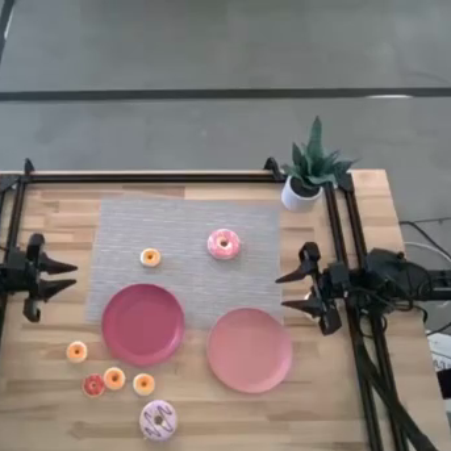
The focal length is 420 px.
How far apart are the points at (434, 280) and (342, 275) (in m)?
0.225
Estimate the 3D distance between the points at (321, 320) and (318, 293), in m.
0.056
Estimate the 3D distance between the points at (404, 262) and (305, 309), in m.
0.204
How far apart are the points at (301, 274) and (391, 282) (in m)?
0.168
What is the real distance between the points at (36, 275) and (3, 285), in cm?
6.8
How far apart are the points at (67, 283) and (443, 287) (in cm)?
77.0
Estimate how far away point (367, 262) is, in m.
0.804
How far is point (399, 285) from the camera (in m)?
0.841
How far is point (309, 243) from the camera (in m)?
0.878
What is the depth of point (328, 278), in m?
0.846
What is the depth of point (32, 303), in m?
0.824
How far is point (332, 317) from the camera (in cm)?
80.8
